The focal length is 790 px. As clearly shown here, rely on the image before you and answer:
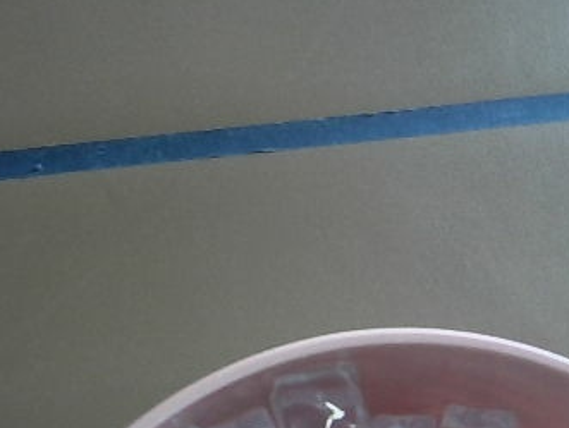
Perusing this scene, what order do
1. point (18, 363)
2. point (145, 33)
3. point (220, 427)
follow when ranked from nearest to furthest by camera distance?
point (220, 427) < point (18, 363) < point (145, 33)

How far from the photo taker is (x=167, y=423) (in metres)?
0.181

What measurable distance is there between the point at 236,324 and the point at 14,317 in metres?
0.076

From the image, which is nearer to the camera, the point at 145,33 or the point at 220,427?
the point at 220,427

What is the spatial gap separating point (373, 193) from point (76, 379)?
0.399 feet

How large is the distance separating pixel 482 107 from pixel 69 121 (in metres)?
0.147

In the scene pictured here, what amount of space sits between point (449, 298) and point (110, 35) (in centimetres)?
15.1

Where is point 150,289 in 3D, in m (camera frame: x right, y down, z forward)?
(-0.046, 0.026, 0.270)

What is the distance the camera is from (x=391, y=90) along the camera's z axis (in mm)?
290

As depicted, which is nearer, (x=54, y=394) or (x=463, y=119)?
(x=54, y=394)

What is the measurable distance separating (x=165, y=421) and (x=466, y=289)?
14.3cm

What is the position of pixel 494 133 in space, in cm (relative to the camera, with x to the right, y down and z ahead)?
(7.5, -2.9, 29.3)

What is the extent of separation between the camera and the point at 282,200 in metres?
0.280

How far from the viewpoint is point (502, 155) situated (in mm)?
293

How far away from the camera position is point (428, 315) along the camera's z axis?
0.281 metres

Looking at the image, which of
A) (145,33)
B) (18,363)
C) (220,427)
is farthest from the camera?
(145,33)

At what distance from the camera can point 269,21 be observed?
0.288 metres

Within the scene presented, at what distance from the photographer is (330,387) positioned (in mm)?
211

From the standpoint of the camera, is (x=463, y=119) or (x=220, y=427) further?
(x=463, y=119)

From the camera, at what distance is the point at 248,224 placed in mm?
277

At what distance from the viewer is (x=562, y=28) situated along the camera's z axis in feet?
0.990

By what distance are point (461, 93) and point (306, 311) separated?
97mm

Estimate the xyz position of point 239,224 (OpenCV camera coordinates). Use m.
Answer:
(-0.016, 0.004, 0.277)
